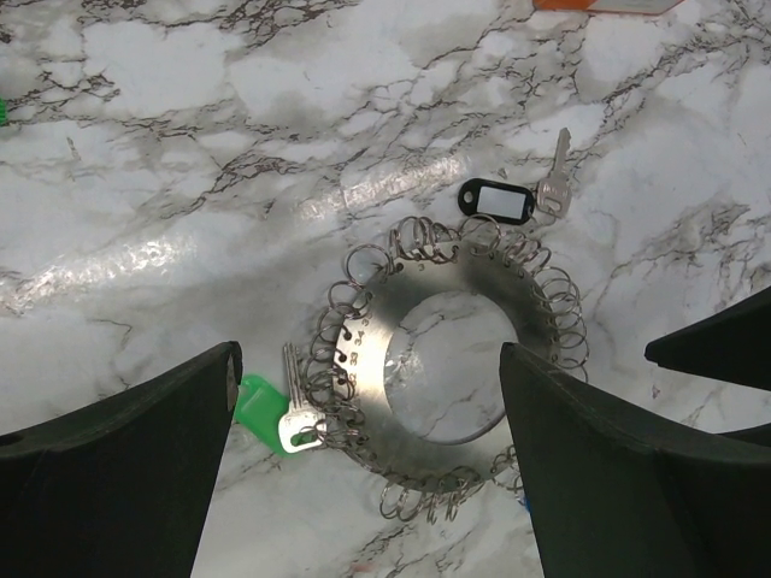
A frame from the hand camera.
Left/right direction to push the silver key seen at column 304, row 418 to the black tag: right.
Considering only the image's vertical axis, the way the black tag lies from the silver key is up.
